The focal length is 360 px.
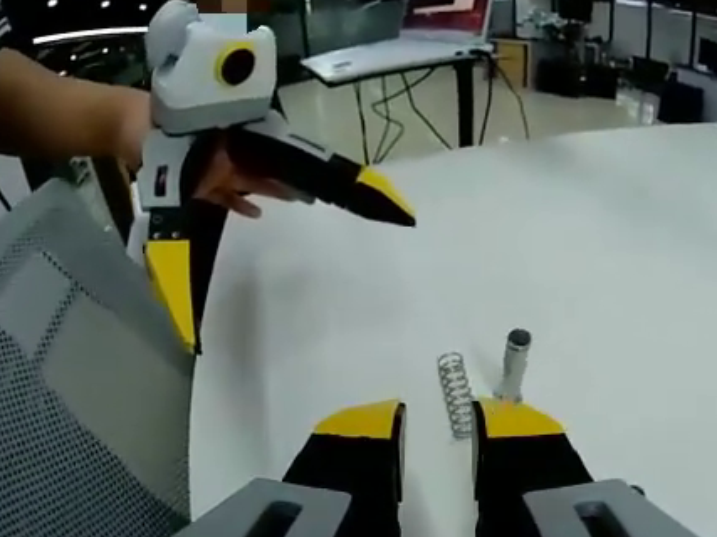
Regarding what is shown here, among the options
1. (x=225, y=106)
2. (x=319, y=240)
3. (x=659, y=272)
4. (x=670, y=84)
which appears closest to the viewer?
(x=225, y=106)

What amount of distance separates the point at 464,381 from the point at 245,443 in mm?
136

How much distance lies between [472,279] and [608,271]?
11.8 cm

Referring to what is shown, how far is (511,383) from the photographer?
162mm

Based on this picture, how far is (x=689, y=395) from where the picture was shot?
0.14m

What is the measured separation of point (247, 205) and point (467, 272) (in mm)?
187

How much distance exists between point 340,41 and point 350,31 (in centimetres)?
20.9

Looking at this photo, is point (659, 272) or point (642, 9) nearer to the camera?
point (659, 272)

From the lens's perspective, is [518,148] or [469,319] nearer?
[469,319]

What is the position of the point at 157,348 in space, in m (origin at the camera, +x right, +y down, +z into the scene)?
(-0.157, 0.061, 0.238)

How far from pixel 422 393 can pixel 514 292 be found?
0.358 ft

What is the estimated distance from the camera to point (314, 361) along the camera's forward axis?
233mm

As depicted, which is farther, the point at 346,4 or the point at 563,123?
the point at 346,4

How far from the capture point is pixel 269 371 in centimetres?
23.2

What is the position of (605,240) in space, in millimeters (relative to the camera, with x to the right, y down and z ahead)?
(226, -24, 271)

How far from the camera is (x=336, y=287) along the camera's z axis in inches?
11.43

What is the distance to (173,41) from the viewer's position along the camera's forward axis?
151mm

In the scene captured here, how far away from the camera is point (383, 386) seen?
207mm

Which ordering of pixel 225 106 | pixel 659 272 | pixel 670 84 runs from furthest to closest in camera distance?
pixel 670 84, pixel 659 272, pixel 225 106

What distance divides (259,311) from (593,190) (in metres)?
0.39

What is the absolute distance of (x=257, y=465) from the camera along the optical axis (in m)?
0.18

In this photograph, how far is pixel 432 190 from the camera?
0.40m

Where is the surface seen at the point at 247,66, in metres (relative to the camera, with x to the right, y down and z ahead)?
(-0.069, -0.113, 0.175)
